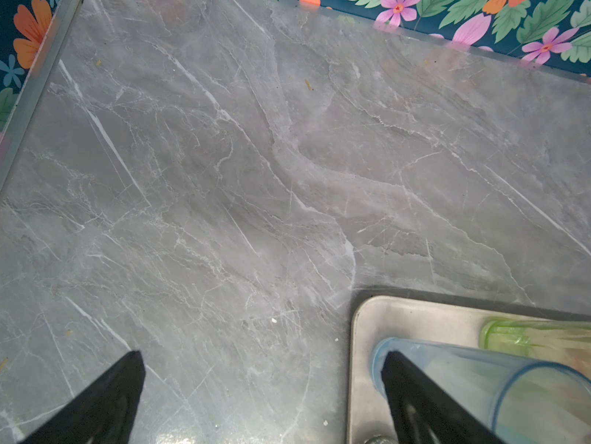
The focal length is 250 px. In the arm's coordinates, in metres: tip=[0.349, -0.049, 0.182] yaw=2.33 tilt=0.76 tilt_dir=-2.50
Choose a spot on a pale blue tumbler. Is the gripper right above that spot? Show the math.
Pale blue tumbler: pixel (501, 384)
Where the gripper would land: (244, 327)
Offset right in the image: about 0.133 m
Offset up in the image: about -0.017 m
Image right, in the arm's axes = (cos(yaw), sin(yaw)) = (cos(2.33), sin(2.33)) = (-0.688, 0.725)
Image up, in the arm's axes = (-sin(yaw), cos(yaw)) = (-0.725, -0.688)
Move = offset right * image right + offset up * image up = 0.133 * (-0.688, 0.725) + (-0.017) * (-0.725, -0.688) = (-0.079, 0.108) m
Goal = tip + move = (0.349, -0.049) + (-0.079, 0.108) = (0.270, 0.059) m
Distance to move = sqrt((-0.079)^2 + 0.108^2) = 0.134 m
Lined up (within 0.02 m)? 0.134 >= 0.02, so no
